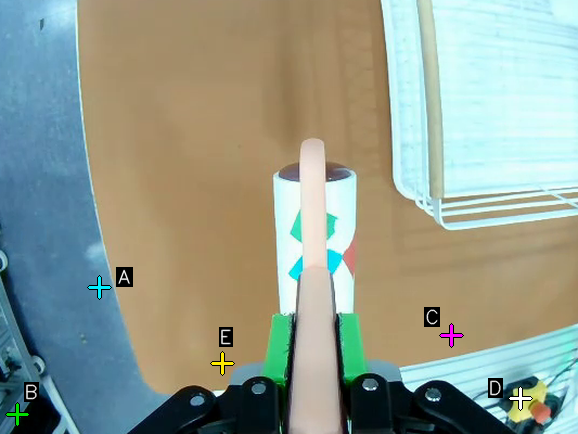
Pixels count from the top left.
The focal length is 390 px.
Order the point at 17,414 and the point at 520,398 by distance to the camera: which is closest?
That would be the point at 520,398.
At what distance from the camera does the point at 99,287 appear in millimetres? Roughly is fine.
It's roughly 1269 mm from the lens.
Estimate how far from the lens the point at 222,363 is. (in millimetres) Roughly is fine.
Roughly 523 mm from the viewpoint.
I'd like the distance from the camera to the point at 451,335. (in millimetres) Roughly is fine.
I'd estimate 537 mm.
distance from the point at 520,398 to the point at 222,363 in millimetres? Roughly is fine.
About 604 mm.
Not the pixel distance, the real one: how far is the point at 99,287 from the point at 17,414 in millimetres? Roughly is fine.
~624 mm
